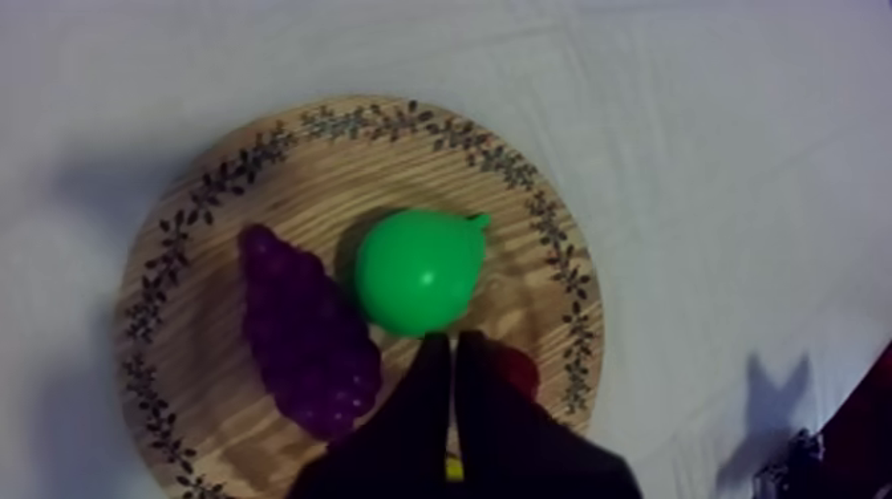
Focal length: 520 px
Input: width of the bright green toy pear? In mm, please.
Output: 68
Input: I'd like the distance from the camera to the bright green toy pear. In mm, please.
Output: 269
